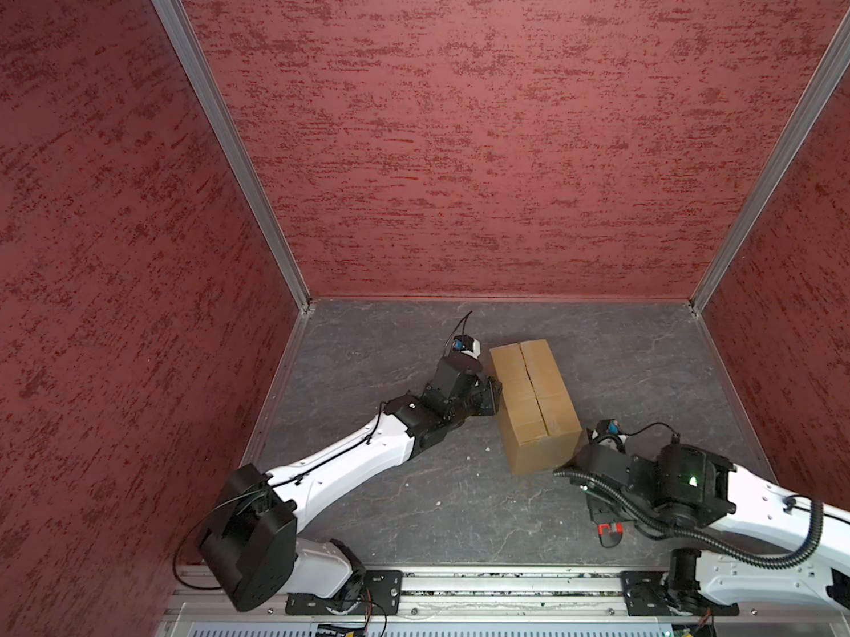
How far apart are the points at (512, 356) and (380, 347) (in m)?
0.411
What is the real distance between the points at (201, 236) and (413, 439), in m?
0.635
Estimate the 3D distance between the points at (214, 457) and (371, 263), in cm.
60.2
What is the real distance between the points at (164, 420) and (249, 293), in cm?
36.9
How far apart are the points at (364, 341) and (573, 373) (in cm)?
57.0
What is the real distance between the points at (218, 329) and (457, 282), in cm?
61.4
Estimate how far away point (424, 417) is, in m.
0.593
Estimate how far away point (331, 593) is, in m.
0.624
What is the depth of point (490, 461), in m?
0.925
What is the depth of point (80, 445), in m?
0.573
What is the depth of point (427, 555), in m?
0.800
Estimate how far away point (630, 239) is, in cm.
110.0
